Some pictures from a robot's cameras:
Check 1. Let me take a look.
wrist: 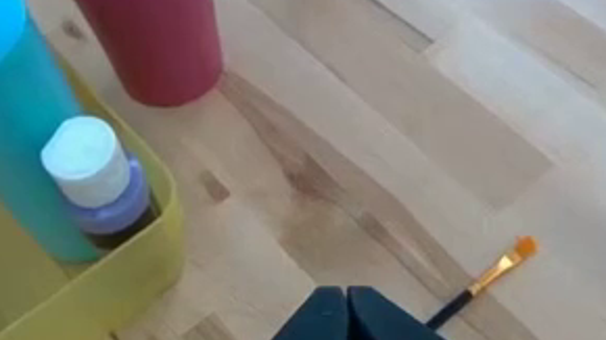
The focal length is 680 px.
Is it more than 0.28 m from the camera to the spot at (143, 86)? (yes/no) yes
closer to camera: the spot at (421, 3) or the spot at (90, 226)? the spot at (90, 226)
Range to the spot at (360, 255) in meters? 0.319 m
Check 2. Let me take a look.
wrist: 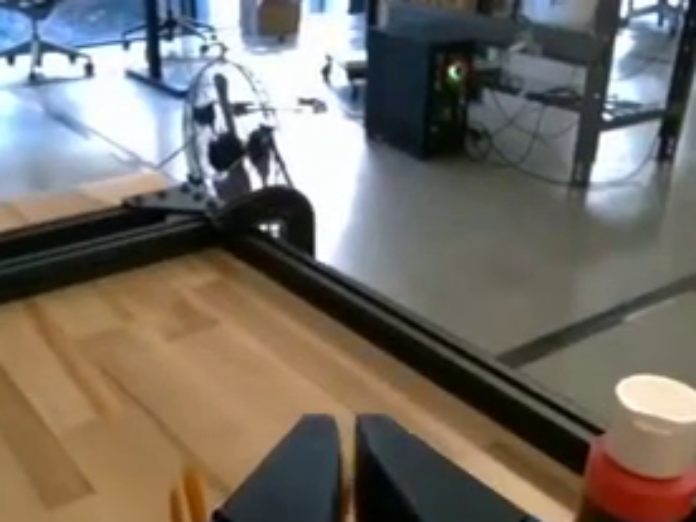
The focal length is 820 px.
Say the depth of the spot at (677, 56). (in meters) 3.493 m
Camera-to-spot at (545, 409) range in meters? 0.399 m
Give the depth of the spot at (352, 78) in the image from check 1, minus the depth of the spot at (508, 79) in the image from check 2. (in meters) -3.076 m
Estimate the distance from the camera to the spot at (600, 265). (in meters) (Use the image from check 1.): 0.309 m
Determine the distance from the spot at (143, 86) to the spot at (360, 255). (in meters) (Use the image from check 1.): 0.144 m
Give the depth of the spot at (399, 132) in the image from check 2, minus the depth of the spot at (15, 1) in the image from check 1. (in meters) 3.353 m
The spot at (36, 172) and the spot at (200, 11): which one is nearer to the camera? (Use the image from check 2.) the spot at (36, 172)
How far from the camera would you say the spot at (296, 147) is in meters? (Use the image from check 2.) 3.647 m
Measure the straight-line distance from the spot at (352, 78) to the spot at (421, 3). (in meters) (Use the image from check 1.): 0.068 m
